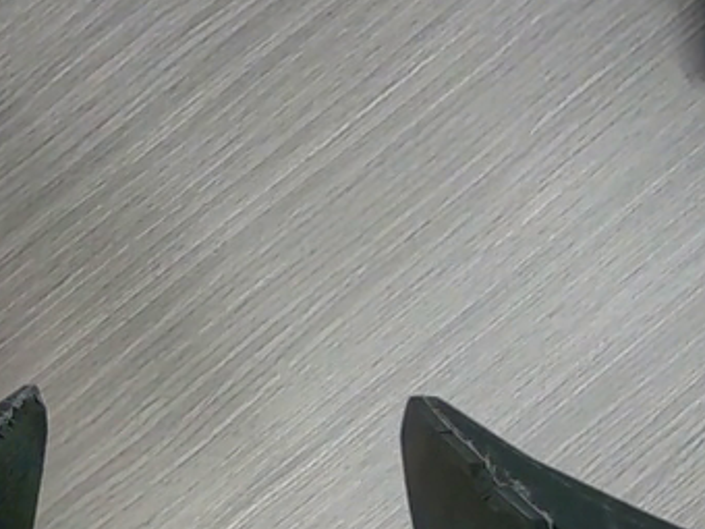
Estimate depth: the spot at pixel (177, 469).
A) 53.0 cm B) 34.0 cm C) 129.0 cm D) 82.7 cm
B

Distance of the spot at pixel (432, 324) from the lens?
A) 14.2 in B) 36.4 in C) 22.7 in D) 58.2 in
A

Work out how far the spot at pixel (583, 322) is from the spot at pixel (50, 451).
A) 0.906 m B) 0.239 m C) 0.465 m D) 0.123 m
B

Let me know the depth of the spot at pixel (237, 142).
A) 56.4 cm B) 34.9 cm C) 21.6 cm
B

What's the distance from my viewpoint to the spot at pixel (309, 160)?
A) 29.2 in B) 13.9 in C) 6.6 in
B

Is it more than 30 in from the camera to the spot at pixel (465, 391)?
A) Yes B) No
B

